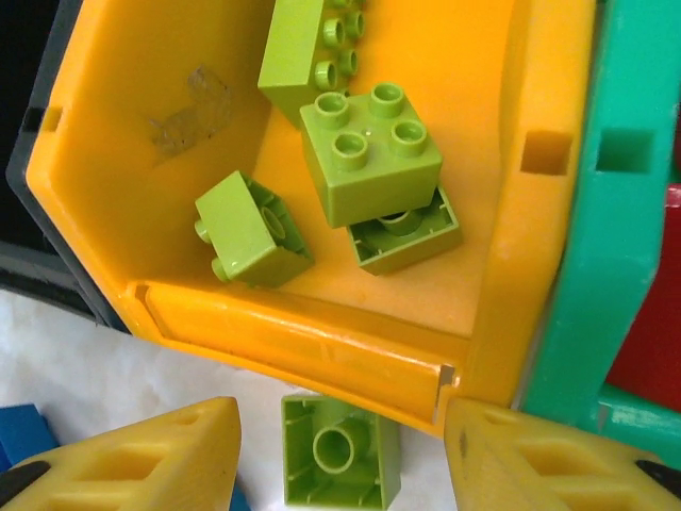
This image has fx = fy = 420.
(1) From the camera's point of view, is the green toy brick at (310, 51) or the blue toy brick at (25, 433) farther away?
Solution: blue toy brick
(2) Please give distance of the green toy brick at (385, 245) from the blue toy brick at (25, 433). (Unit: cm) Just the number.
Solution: 17.9
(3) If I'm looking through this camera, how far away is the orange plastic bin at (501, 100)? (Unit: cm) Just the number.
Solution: 11.3
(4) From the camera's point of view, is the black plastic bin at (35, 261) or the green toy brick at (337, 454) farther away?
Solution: black plastic bin
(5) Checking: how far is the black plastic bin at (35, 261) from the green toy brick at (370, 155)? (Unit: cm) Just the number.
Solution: 12.9
